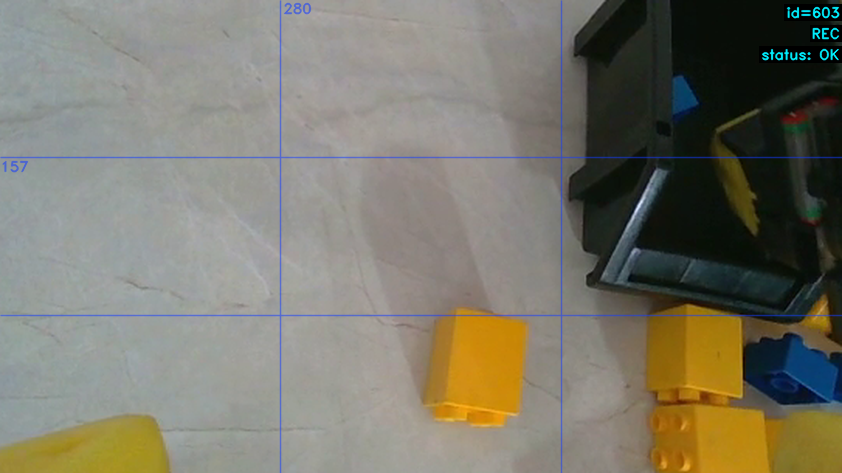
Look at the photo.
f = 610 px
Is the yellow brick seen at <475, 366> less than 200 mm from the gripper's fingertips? yes
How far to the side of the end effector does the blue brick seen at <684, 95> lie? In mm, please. 118 mm right
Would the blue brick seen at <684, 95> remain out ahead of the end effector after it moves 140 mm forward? yes
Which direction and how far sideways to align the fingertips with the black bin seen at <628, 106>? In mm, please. 77 mm right
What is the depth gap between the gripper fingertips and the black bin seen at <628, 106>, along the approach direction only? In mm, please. 211 mm
